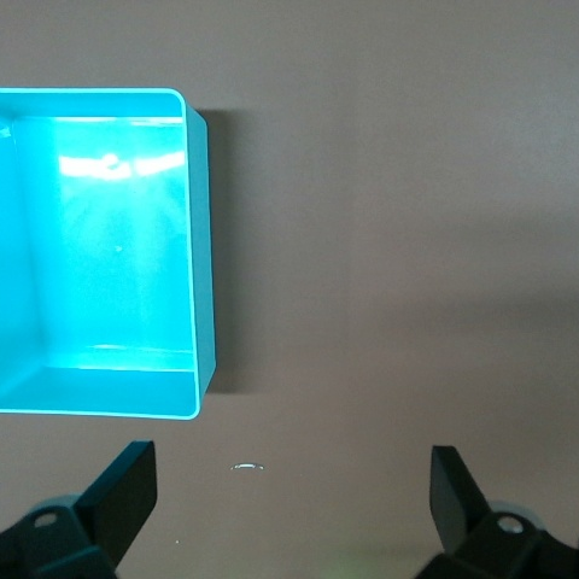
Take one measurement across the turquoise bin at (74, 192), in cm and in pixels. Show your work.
Actual size ≈ 32.5 cm
Edge pixels: (74, 89), (74, 414)
Apparent size = 414 - 89 = 325 px
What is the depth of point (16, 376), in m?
0.545
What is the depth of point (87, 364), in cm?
58.6
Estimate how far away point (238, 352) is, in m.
0.575
